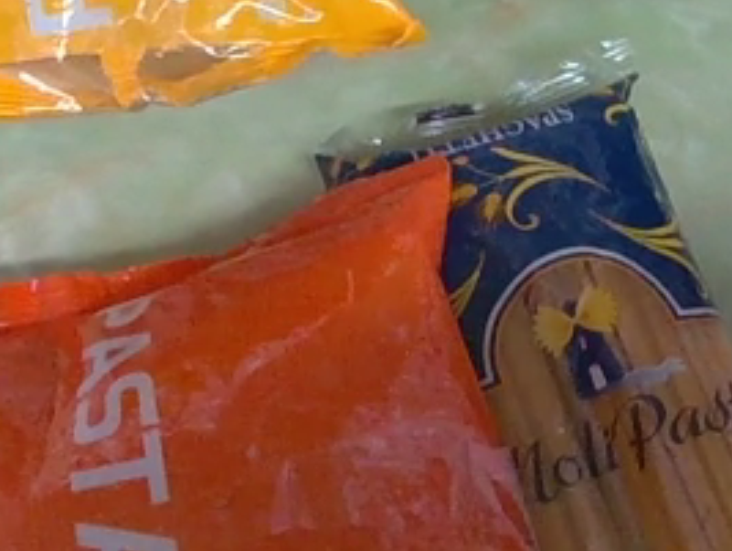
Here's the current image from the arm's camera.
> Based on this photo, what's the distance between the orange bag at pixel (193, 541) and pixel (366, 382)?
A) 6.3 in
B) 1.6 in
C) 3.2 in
B
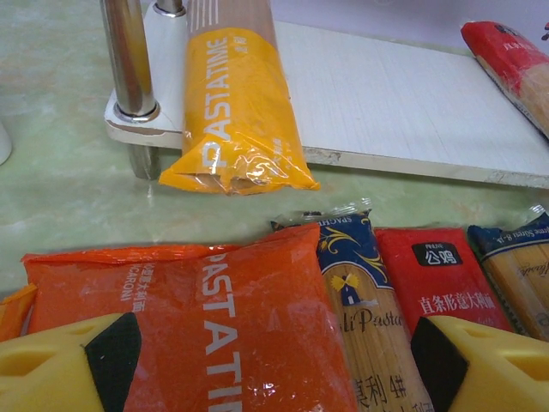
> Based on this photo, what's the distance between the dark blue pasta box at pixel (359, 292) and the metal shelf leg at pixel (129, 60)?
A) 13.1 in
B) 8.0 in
B
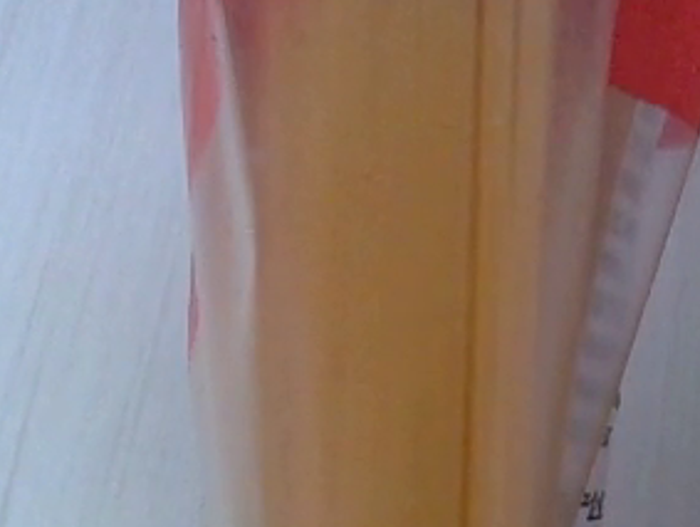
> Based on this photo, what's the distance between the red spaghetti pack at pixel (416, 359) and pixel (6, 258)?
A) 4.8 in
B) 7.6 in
A
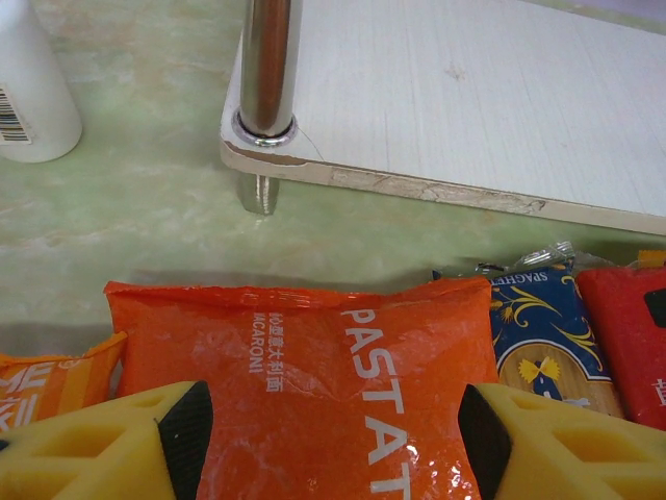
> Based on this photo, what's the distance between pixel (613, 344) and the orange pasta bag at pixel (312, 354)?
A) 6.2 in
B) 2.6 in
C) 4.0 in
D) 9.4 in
A
